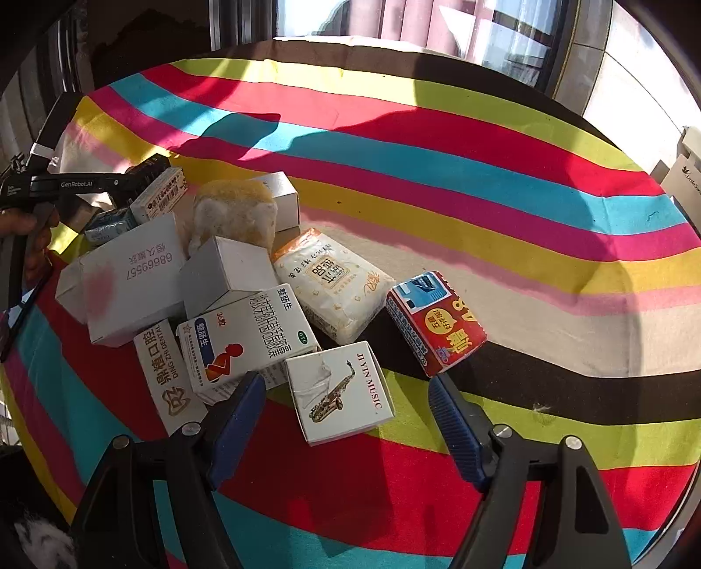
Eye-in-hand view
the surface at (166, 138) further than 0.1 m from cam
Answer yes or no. yes
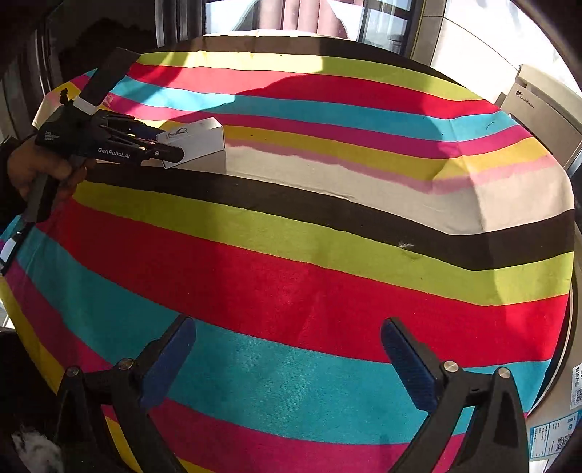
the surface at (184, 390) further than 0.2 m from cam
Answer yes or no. no
